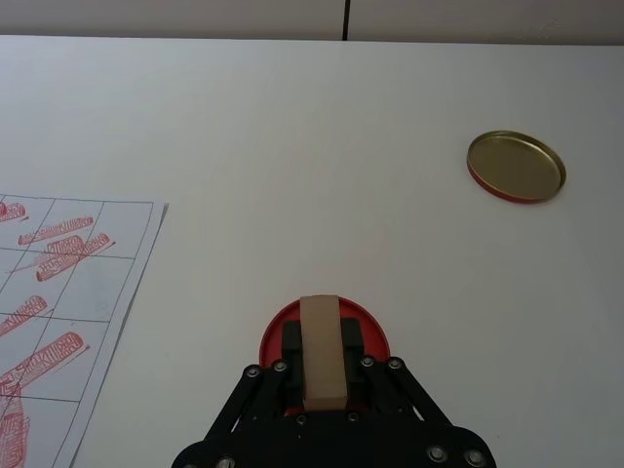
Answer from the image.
Relative to the camera, the white table at (292, 146) sits at a depth of 32.6 cm.
The direct distance between the white table at (292, 146) and the point at (41, 104) works out to 23.3 cm.
Depth-wise, of the point at (517, 327) and the point at (162, 75), the nearer is the point at (517, 327).
Of the point at (280, 172) and the point at (304, 58), the camera is farther from the point at (304, 58).
The estimated depth of the point at (163, 246) from the camera is 26.4 cm.
